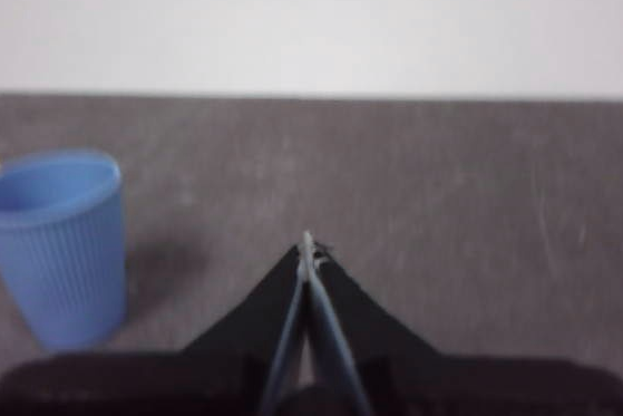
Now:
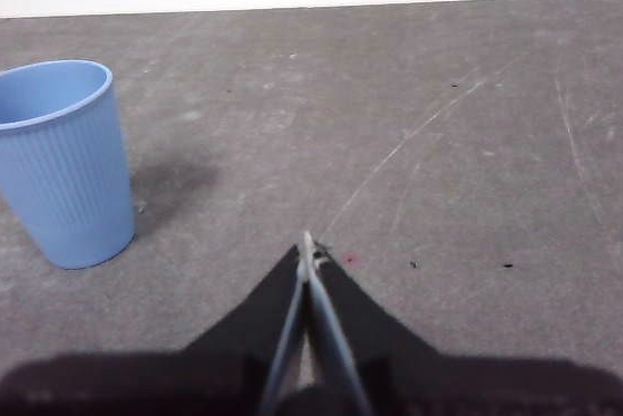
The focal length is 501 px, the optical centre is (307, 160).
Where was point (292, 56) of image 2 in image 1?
[285, 145]
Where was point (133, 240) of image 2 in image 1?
[123, 321]
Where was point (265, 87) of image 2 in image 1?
[259, 173]
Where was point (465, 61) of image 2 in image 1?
[447, 158]
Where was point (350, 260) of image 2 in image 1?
hidden
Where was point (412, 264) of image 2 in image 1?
hidden
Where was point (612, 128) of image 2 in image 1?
[583, 228]
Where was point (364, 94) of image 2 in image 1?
[353, 184]
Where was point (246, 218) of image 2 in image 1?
hidden
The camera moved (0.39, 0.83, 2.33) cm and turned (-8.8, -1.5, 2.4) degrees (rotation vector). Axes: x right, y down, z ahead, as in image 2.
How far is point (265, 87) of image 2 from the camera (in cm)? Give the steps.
In image 1: (259, 173)
Lens distortion: small
Corrected for the turn = (259, 173) rotated by (8.8, 1.5, -2.4) degrees = (271, 98)
Parallax in y = 98 - 87 = 11 px
Pixels from centre = 98 - 160 = -62 px
Depth = (focal length * move down - pixels from centre * move ahead) / parallax = (501 * 0.83 - (-62) * 2.33) / 11 = (415.83 - (-144.46)) / 11 = 560.29 / 11 = 50.9 cm
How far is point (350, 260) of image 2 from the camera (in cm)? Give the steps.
In image 1: hidden, so can't triangulate
Depth: about 30.0 cm
